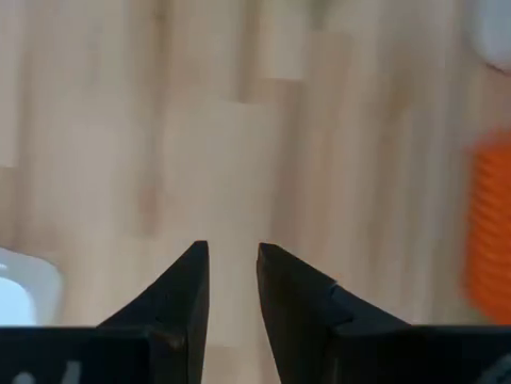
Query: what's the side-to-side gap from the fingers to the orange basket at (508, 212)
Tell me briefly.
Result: Should be 0.245 m to the right.
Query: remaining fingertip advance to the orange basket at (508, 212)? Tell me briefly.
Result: Approx. 0.171 m.
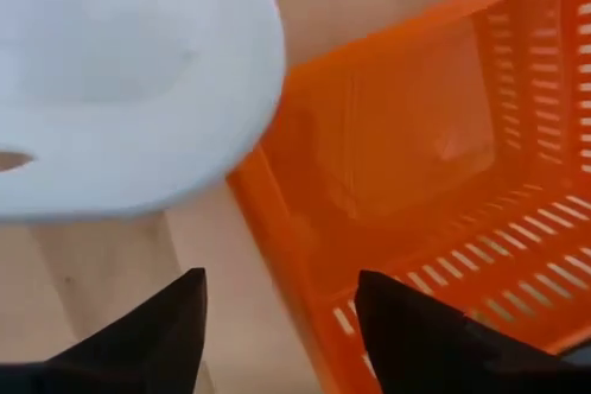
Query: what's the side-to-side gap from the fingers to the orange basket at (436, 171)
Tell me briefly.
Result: Should be 0.062 m to the right.
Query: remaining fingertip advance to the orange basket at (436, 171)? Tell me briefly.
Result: Approx. 0.052 m.
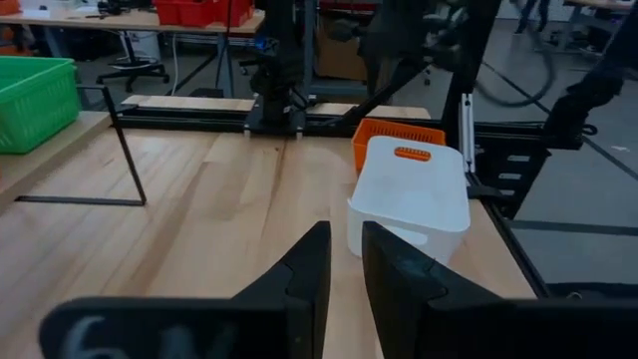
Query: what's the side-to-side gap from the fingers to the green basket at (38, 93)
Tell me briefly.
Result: Should be 0.285 m to the left.
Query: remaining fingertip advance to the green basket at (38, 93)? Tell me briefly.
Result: Approx. 0.223 m.
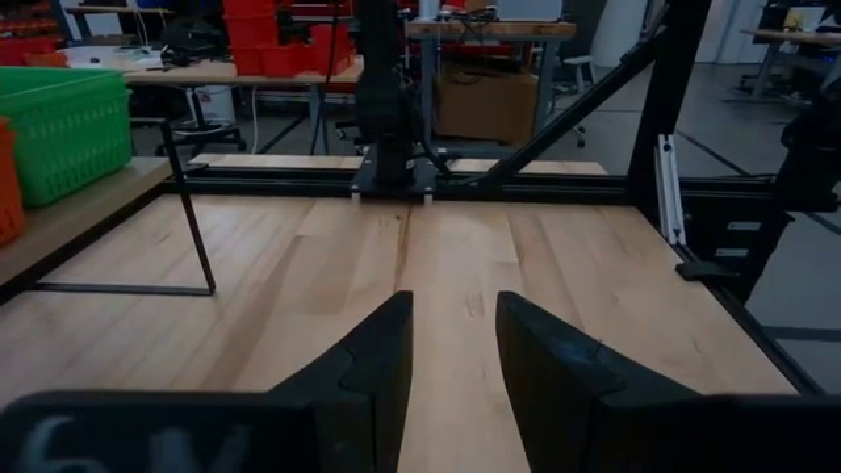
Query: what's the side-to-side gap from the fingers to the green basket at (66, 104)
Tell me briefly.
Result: Should be 0.232 m to the left.
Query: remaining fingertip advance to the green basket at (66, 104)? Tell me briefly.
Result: Approx. 0.176 m.
